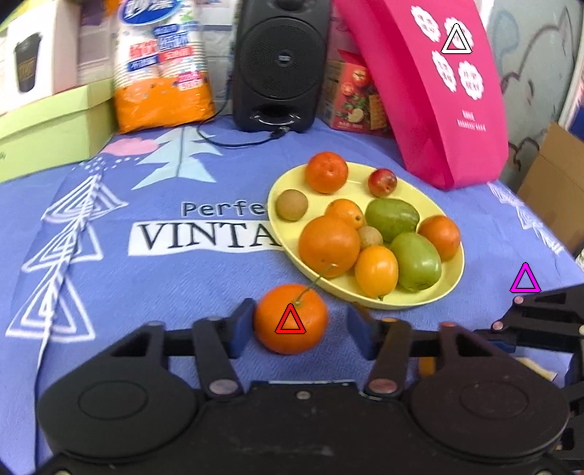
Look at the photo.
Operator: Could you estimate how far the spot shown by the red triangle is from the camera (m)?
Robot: 0.134 m
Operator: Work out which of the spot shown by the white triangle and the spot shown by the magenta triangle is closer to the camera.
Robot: The spot shown by the magenta triangle
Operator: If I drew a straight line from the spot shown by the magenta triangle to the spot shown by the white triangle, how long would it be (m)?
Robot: 0.426 m
